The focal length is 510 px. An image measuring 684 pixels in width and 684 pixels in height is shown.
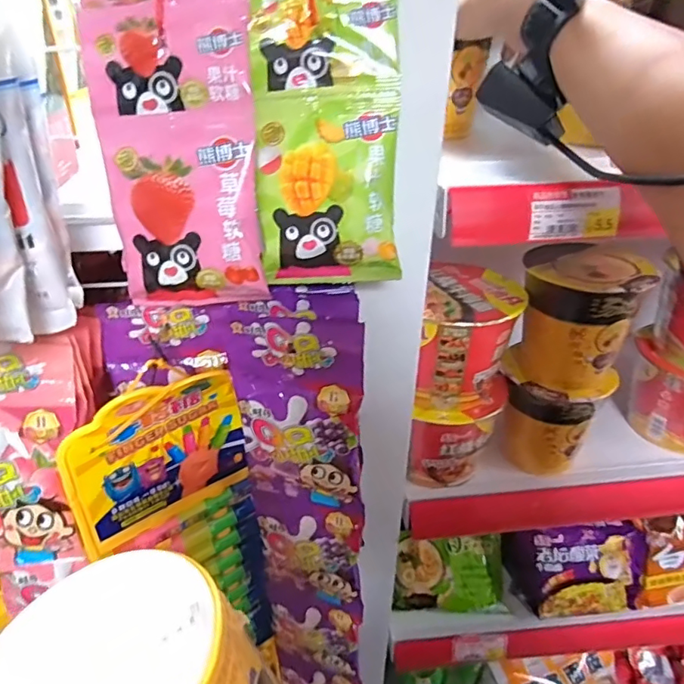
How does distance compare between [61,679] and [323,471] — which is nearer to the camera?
[61,679]

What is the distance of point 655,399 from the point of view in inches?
23.01

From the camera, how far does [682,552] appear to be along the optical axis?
0.710 m

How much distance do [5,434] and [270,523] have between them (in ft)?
0.654

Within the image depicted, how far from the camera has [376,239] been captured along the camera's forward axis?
324mm

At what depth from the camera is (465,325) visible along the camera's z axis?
0.433 meters

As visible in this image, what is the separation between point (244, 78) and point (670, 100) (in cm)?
22.4

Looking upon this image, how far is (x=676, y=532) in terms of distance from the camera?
708mm

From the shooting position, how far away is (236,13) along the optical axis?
0.278 meters

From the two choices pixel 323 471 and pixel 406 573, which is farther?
pixel 406 573

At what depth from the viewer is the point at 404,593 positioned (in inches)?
27.43

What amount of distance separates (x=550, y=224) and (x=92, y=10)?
0.325m

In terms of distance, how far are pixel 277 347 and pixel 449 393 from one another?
22.3 cm

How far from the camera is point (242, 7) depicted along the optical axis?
0.278 m

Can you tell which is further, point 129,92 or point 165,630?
point 129,92

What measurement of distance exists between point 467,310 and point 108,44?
0.331 metres

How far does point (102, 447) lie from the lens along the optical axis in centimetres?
30.8

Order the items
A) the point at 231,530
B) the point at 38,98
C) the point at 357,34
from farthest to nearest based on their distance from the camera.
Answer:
the point at 231,530
the point at 357,34
the point at 38,98

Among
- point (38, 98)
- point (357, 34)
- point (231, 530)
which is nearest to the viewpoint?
point (38, 98)

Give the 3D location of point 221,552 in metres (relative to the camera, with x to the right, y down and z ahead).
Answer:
(-0.098, 0.170, 0.409)

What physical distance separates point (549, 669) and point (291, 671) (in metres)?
0.516

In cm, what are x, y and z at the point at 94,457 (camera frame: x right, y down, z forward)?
(-15.5, 7.2, 30.8)

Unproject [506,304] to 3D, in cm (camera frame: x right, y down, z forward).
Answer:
(14.5, -3.4, 46.2)
